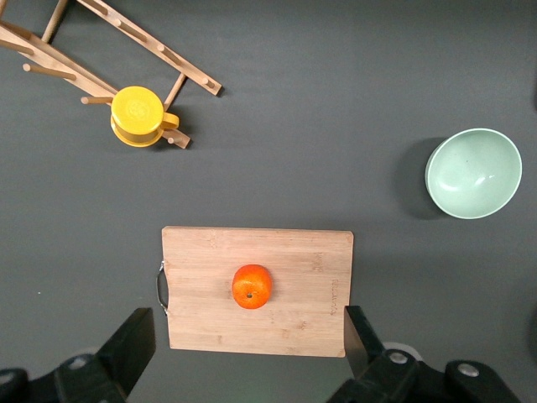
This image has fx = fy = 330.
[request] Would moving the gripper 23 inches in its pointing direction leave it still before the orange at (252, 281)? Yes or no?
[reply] no
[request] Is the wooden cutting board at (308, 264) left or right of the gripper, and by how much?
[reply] 2.9 inches to the right
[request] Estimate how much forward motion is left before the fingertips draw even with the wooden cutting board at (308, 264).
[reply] 15.5 inches
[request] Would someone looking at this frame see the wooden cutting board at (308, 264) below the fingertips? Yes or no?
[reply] no
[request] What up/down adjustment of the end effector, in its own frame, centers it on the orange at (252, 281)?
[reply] 3.6 inches down
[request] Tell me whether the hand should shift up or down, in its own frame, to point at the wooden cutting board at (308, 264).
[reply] down
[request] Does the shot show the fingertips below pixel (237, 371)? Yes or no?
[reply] no
